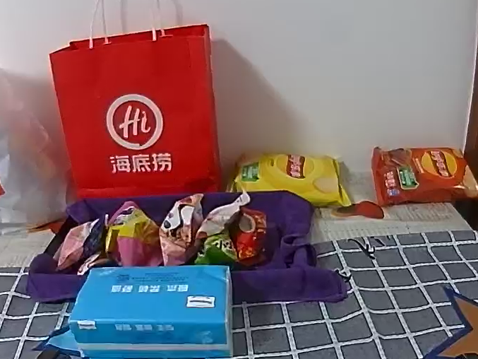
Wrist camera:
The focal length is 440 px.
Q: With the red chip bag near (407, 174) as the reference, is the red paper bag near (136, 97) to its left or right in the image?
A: left
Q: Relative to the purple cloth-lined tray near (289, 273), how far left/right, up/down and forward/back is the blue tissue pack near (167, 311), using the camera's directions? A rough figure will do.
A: 117 millimetres to the left / 28 millimetres down / 79 millimetres back
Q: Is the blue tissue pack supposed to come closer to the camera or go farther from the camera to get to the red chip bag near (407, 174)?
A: farther
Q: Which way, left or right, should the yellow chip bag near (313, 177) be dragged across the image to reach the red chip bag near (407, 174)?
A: right
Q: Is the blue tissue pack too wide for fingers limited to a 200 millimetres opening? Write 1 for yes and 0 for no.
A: 0
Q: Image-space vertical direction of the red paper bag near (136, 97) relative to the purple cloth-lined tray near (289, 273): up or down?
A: up
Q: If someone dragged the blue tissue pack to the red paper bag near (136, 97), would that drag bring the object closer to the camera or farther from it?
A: farther
